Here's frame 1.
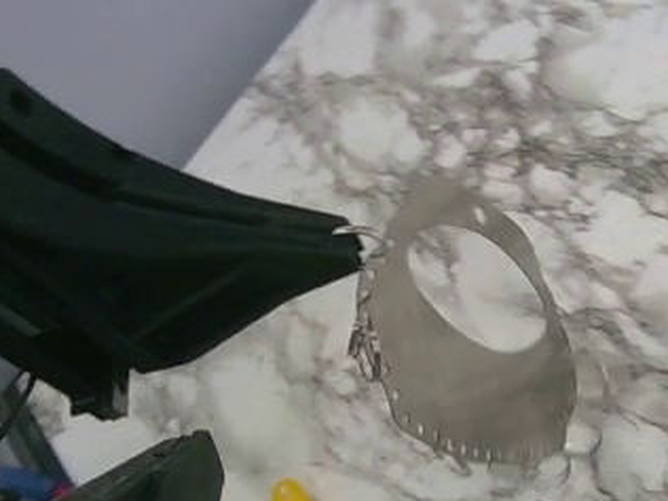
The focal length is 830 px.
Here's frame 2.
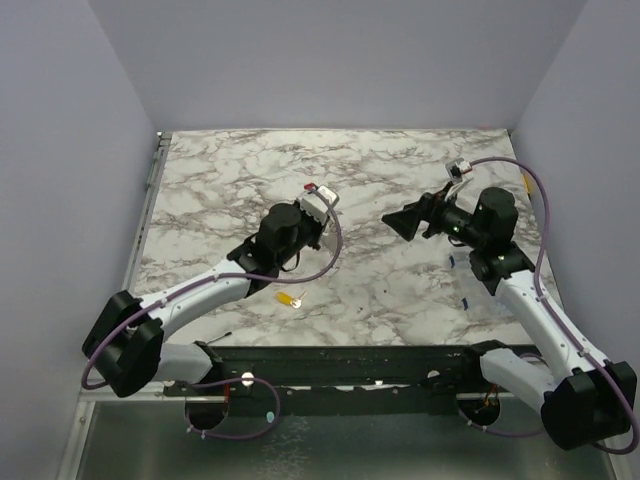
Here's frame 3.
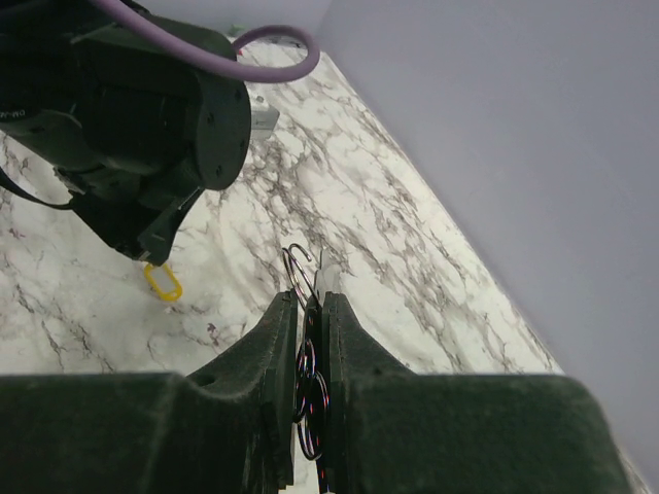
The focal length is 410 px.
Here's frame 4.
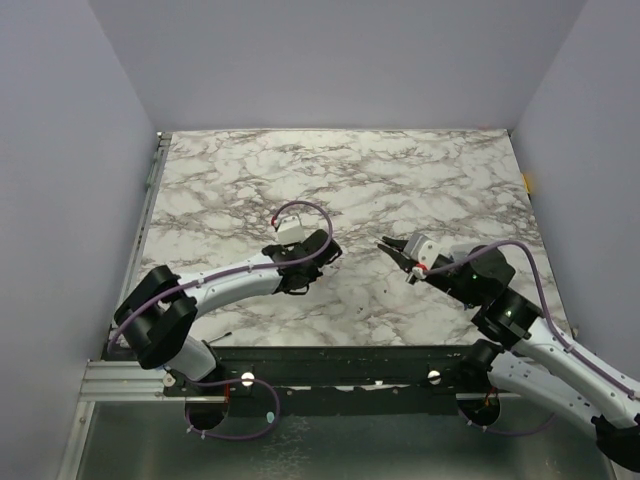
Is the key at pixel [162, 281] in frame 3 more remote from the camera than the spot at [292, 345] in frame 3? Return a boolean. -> True
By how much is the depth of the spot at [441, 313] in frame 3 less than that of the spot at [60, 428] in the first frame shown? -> 12 centimetres.
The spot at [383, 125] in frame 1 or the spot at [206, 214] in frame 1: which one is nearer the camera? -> The spot at [206, 214] in frame 1.
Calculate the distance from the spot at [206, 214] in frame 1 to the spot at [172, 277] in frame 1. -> 2 centimetres.
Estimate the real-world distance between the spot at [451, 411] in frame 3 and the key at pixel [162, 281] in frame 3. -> 42 centimetres.
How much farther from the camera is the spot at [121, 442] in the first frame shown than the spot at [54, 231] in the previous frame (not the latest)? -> 26 centimetres.
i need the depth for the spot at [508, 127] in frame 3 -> 65 centimetres.
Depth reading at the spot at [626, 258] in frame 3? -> 56 centimetres.
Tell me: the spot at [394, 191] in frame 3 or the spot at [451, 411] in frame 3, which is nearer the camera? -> The spot at [451, 411] in frame 3.
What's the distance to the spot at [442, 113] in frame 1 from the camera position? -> 61 centimetres.
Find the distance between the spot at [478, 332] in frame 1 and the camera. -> 48 centimetres.
